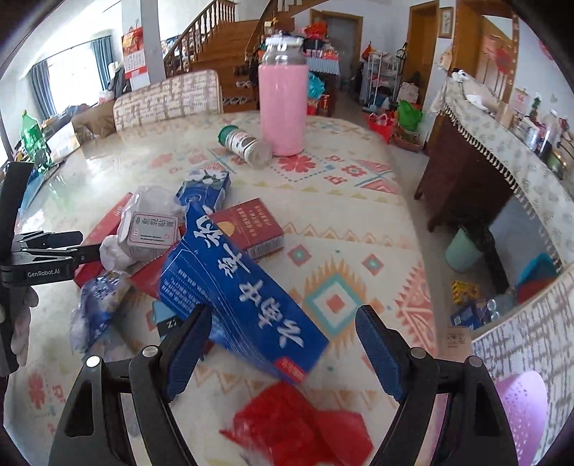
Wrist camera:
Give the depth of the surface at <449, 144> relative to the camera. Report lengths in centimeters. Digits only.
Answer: 91.5
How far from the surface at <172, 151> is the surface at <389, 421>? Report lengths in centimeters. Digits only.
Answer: 48.6
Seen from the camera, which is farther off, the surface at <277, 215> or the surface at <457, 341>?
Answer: surface at <457, 341>
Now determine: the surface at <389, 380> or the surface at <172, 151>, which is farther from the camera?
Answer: surface at <172, 151>
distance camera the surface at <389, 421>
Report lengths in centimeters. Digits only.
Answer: 11.0
